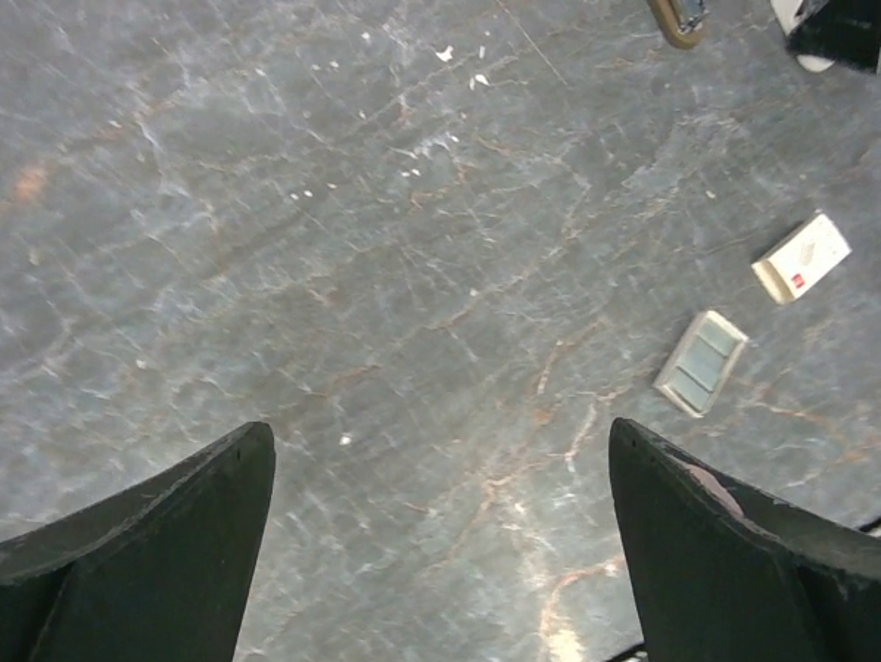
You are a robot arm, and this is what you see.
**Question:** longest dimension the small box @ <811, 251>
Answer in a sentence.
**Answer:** At full length, the small box @ <811, 251> measures close to 5.7 cm.

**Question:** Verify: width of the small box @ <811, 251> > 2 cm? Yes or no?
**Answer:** yes

